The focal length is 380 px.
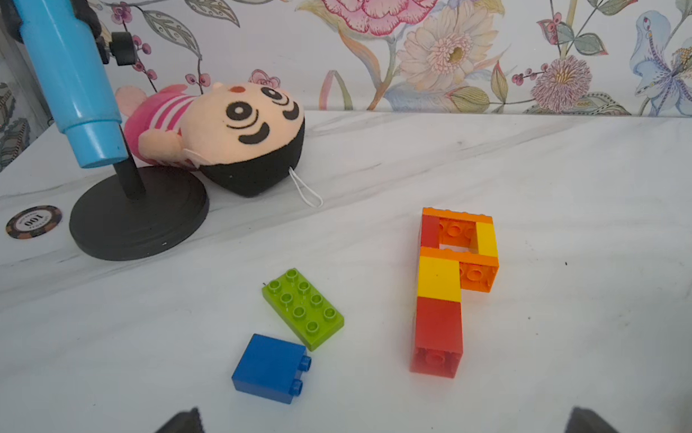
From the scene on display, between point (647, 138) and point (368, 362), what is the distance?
50.9 cm

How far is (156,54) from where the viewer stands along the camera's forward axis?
53.5 centimetres

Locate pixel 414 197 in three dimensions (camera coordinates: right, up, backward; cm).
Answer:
(7.6, 1.9, -40.1)

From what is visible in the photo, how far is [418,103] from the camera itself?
57.3cm

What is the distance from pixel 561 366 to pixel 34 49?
379mm

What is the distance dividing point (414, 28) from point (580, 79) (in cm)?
27.3

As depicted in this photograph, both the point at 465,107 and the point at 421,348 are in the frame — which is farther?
the point at 465,107

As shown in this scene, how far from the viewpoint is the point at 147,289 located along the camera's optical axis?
0.320 m

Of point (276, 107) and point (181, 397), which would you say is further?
point (276, 107)

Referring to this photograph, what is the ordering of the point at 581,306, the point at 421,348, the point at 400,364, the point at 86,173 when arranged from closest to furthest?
1. the point at 421,348
2. the point at 400,364
3. the point at 581,306
4. the point at 86,173

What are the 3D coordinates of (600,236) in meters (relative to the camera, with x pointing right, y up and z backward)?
(0.257, -0.019, -0.355)

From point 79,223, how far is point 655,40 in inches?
29.34

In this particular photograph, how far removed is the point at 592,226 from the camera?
0.366m

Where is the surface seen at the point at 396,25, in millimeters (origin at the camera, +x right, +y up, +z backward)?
(70, 240, -505)

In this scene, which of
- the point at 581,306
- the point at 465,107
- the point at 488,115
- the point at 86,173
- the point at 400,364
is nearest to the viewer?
the point at 400,364

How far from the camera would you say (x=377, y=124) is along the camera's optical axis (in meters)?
0.511

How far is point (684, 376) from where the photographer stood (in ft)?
0.823

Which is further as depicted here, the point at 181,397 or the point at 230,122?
the point at 230,122

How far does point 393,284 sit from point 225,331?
133 millimetres

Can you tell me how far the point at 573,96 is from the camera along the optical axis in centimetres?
56.4

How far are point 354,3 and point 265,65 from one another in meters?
0.145

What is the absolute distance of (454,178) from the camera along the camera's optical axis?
425 mm

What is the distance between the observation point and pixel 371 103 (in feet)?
1.879
